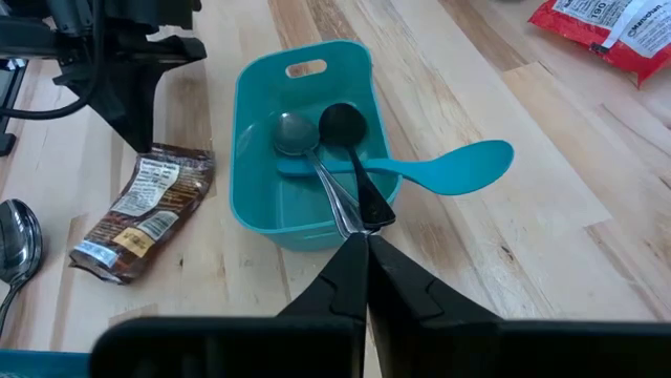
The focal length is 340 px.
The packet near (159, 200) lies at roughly 10.9 inches from the camera.
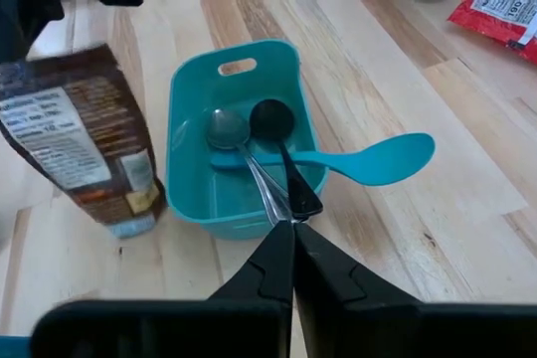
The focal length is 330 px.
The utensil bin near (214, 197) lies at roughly 10.5 inches from the camera.
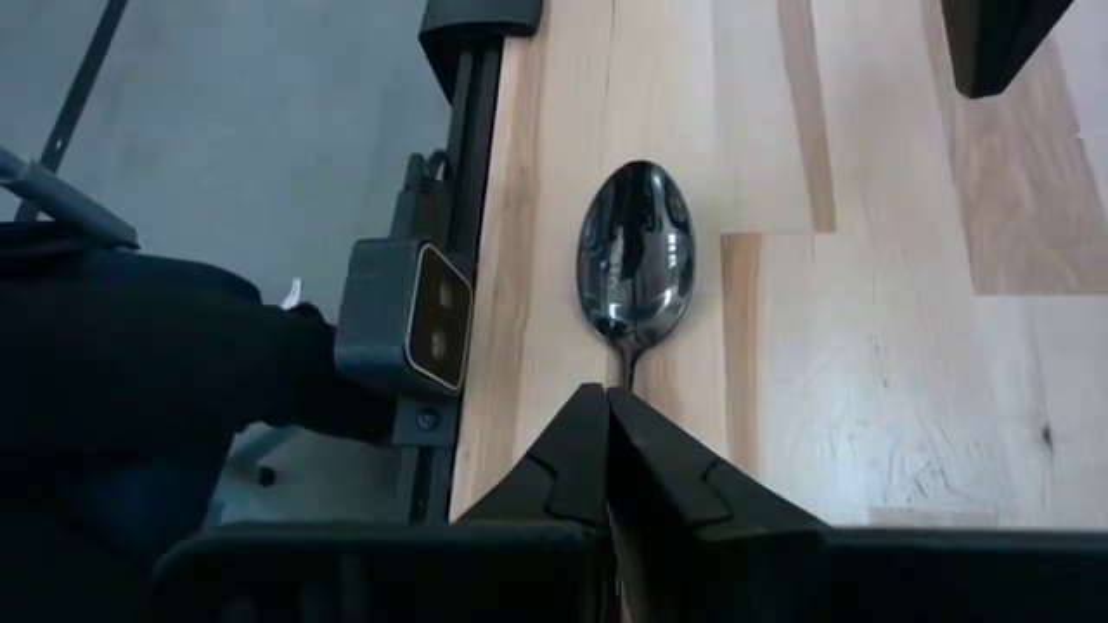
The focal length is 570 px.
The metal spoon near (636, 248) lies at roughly 7.8 inches from the camera.
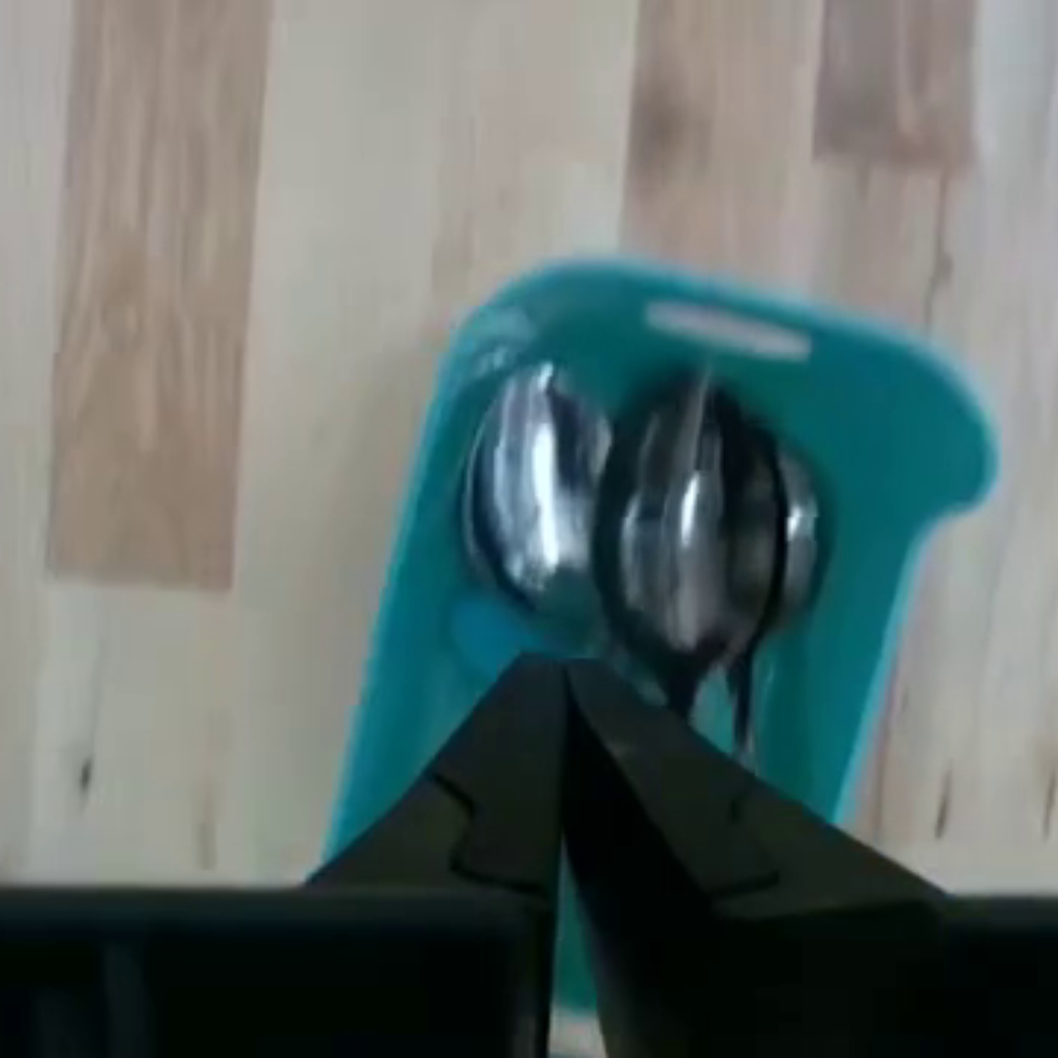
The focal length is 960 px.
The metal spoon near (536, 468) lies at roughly 8.1 inches from the camera.
